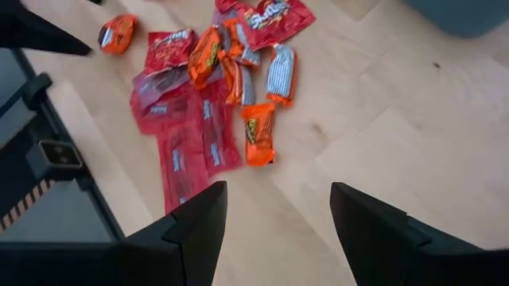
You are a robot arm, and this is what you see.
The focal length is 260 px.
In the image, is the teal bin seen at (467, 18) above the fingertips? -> Yes
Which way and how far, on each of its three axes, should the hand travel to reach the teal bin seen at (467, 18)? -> Right 18.8 centimeters, up 8.2 centimeters, forward 17.0 centimeters
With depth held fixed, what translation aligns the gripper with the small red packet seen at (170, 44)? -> Left 12.0 centimeters, up 6.0 centimeters
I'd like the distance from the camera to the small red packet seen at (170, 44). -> 32.9 centimeters
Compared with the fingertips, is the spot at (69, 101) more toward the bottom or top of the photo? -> Top
